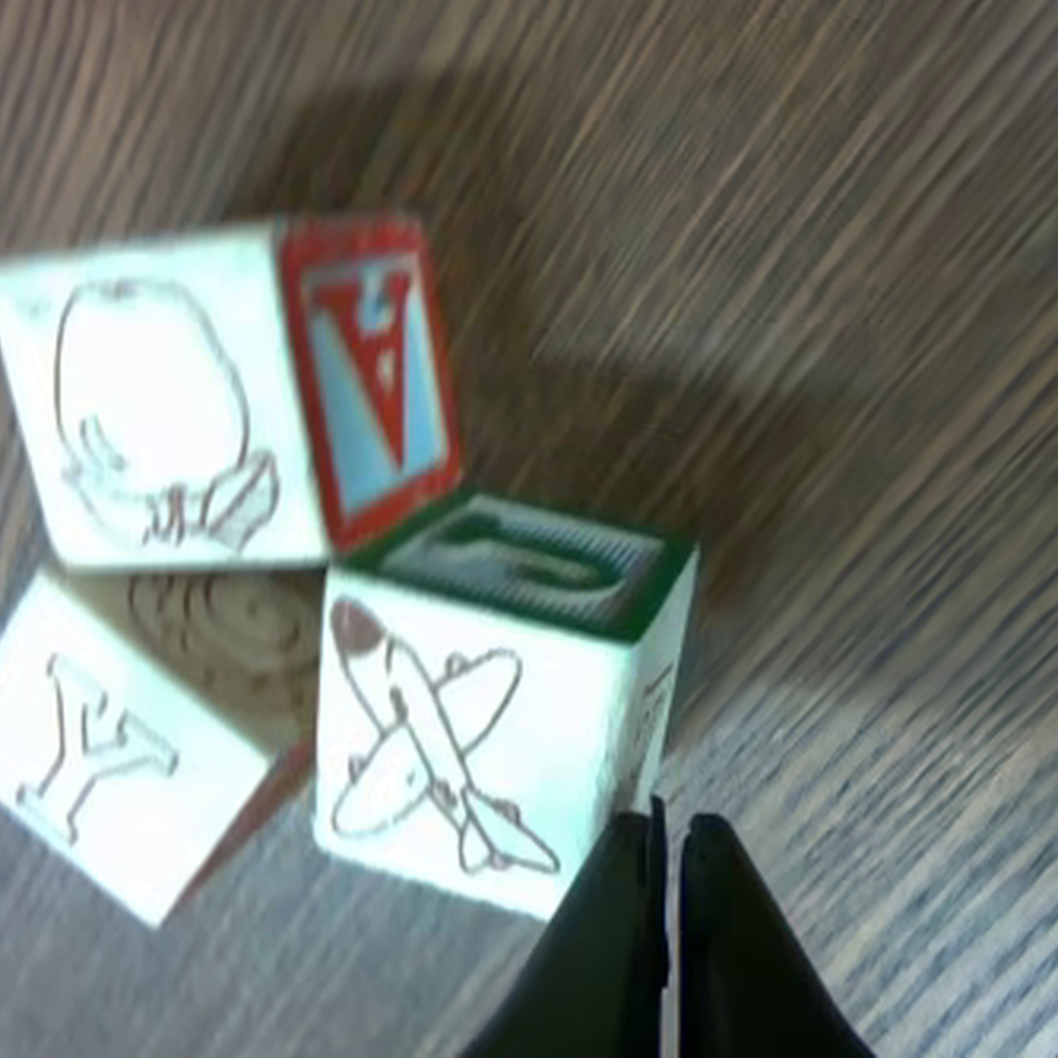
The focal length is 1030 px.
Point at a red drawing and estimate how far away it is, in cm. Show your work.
Position in the image: (169, 476)
Edge pixels: (144, 283), (180, 544)
Span in pixels = √((180 − 144)² + (544 − 283)²) = 263 px
Real span ≈ 2.3 cm
Distance from the camera = focal length × real span / span in pixels = 1030 × 2.3 / 263 = 9.0 cm
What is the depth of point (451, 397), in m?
0.115
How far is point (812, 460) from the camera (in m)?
0.109
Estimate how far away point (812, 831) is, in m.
0.121
